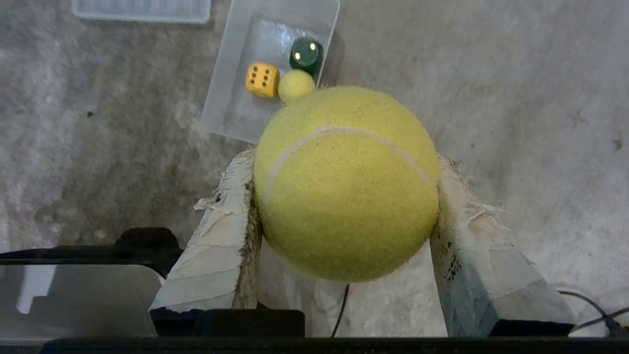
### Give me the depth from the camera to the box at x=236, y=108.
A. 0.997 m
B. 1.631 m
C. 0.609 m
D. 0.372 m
C

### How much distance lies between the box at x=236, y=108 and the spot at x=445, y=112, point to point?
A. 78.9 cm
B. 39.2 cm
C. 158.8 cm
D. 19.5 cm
B

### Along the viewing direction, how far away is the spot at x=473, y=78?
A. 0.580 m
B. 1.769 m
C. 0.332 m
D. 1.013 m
A

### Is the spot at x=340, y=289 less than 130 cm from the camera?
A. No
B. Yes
B

